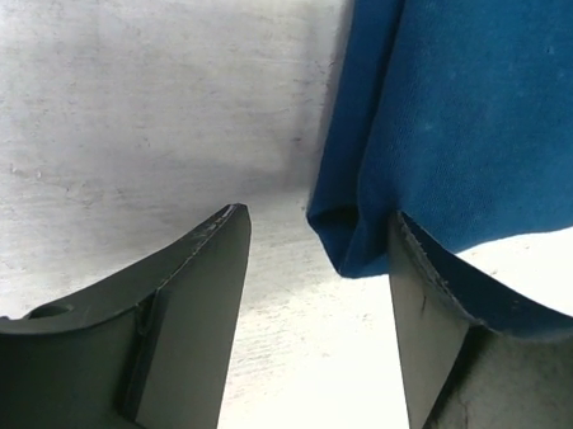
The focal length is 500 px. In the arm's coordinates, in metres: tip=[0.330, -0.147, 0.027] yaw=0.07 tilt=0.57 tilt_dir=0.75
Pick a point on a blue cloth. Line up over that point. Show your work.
Blue cloth: at (543, 65)
Where the gripper would land: (297, 195)
Offset right in the picture ≈ 0.085 m
Offset up in the picture ≈ 0.034 m
Picture right, in the arm's axes = (cos(yaw), sin(yaw)) = (cos(0.07), sin(0.07)) = (0.998, 0.070)
Picture up, in the arm's axes = (-sin(yaw), cos(yaw)) = (-0.070, 0.998)
Move = offset right * picture right + offset up * picture up = 0.085 * (0.998, 0.070) + 0.034 * (-0.070, 0.998) = (0.082, 0.040) m
New position = tip + move = (0.330, -0.147) + (0.082, 0.040) = (0.412, -0.107) m
Length of the move = sqrt(0.082^2 + 0.040^2) = 0.091 m
Lined up before the move (within 0.02 m)? 0.091 >= 0.02, so no
